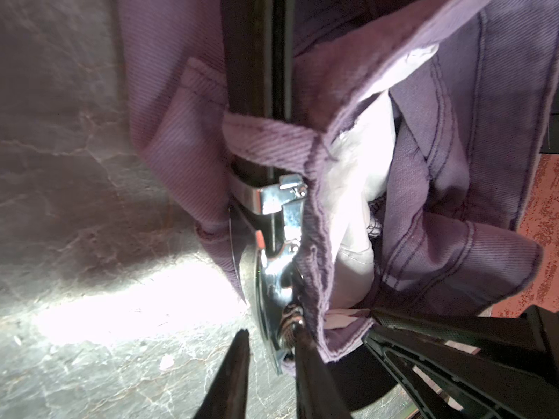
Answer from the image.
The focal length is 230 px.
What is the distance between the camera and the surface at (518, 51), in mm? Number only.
125

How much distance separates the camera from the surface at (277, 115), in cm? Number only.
6.8

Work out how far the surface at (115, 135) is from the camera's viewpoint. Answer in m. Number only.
0.091

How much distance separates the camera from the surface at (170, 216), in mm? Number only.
110

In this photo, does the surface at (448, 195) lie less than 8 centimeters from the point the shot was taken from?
Nope.

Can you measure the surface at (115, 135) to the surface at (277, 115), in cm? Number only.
6.9

